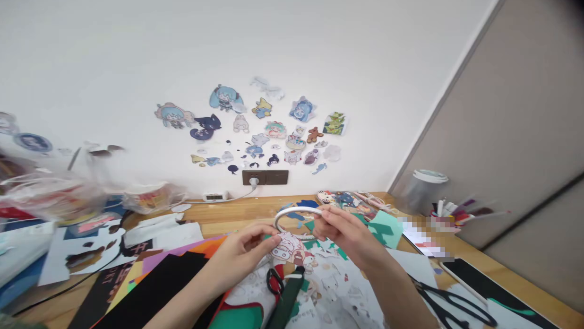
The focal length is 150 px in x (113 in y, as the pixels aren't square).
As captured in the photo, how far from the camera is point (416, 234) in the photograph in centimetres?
53.1

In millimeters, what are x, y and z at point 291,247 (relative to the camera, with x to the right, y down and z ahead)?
(0, 156, 210)

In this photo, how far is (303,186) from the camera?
0.64 meters

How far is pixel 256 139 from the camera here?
49.2 cm

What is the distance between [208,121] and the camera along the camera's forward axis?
437 mm

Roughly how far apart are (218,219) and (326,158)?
47.2 centimetres

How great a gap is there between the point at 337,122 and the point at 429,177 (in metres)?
0.42

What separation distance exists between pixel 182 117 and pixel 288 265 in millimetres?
577

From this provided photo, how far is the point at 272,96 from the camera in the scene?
1.411 feet

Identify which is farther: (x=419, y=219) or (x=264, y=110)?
(x=419, y=219)

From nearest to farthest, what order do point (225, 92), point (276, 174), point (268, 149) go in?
point (225, 92), point (268, 149), point (276, 174)

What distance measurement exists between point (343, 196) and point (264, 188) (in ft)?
1.06

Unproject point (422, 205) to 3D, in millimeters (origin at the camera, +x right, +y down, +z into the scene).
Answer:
(525, 221, 592)

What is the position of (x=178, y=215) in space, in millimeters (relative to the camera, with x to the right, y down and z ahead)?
(-350, 210, 460)

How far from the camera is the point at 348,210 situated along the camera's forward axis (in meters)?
0.53

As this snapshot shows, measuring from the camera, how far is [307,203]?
0.61 m

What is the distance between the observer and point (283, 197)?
643 mm

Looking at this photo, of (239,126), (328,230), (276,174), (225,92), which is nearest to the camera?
(328,230)

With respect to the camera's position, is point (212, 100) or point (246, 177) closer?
point (212, 100)

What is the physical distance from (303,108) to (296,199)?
46.1 cm

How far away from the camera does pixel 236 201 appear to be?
597 mm

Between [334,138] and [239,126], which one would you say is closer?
[239,126]

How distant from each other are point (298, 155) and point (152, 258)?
0.50 meters
